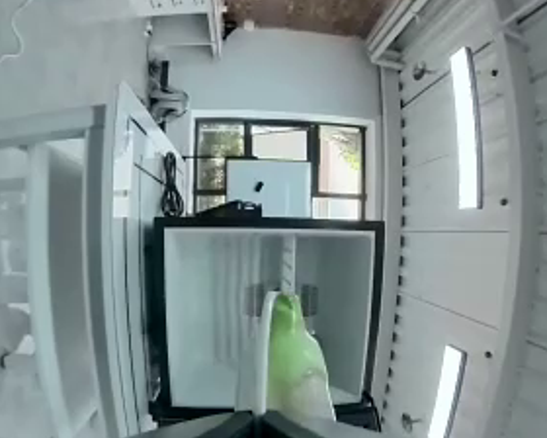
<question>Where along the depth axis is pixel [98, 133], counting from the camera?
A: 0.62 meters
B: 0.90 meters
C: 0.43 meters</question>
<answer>C</answer>
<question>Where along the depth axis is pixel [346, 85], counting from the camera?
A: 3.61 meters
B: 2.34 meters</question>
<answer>A</answer>
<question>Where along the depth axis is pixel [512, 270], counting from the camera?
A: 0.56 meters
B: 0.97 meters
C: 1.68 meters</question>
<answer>C</answer>
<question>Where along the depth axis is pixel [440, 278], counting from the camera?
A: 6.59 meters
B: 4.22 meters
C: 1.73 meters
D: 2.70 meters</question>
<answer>D</answer>
